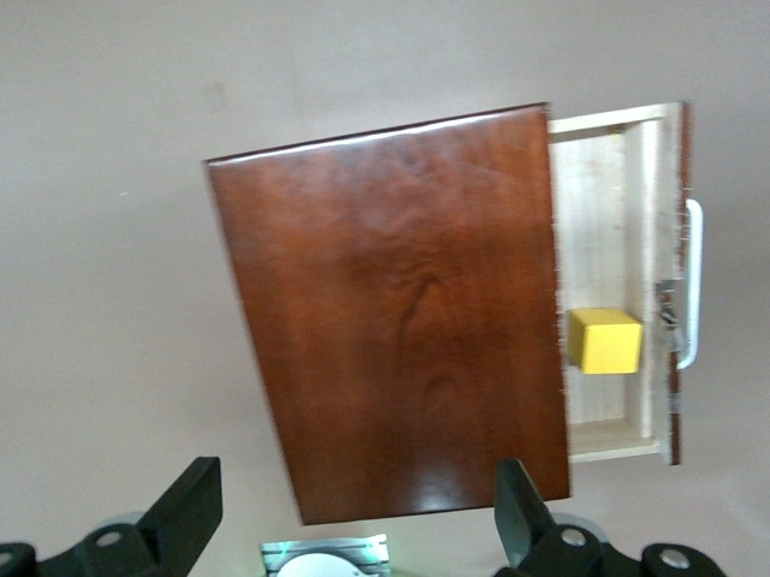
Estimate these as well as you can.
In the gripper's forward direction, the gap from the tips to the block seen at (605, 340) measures 25.8 centimetres.
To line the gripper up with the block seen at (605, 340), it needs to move 20.7 centimetres right.
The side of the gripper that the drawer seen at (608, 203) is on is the right.
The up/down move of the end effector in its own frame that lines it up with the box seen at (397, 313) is 2.8 centimetres up.
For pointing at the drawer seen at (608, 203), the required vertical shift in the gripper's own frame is up.
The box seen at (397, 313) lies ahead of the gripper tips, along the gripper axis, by 21.8 centimetres.
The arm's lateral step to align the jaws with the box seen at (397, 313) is 1.7 centimetres right.
